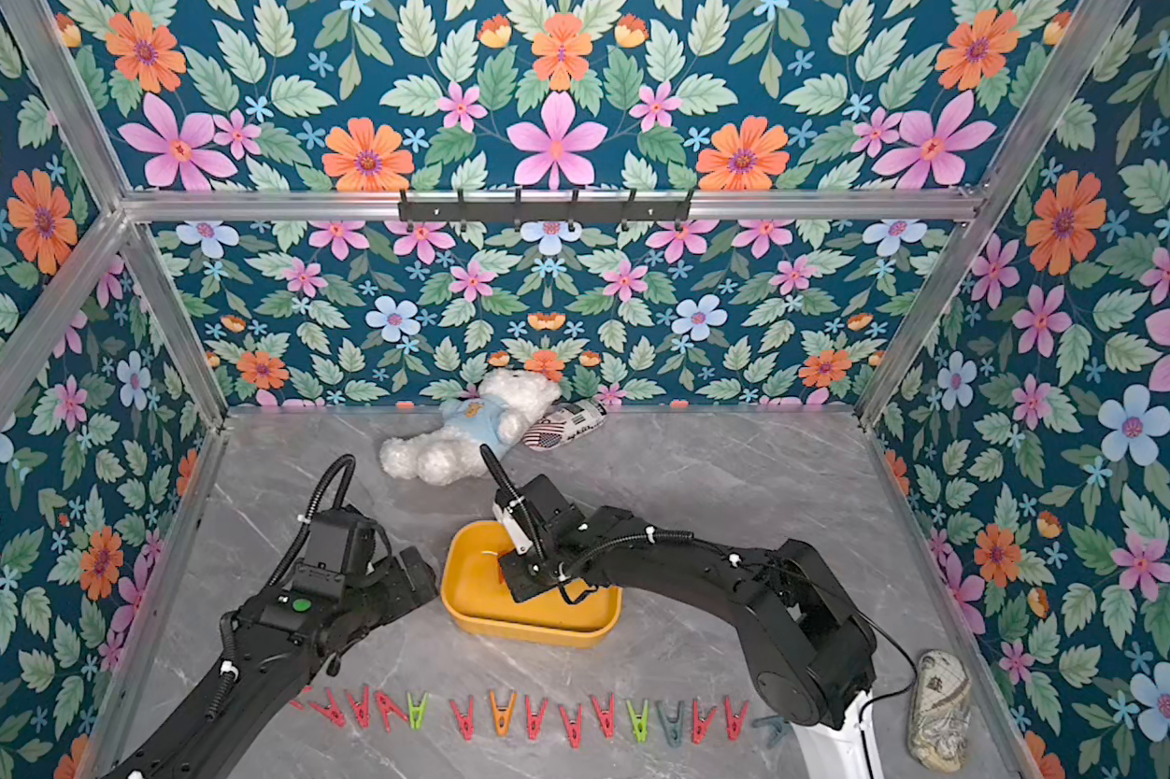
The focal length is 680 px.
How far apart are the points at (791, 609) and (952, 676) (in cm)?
44.8
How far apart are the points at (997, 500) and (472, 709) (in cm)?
78.4
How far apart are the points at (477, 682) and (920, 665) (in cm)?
58.8
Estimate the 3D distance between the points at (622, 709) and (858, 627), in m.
0.391
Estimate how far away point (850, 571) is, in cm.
101.9
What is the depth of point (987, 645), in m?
0.983
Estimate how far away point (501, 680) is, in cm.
91.5
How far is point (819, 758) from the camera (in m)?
0.599
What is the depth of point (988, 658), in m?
0.977
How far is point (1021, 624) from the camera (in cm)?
91.6
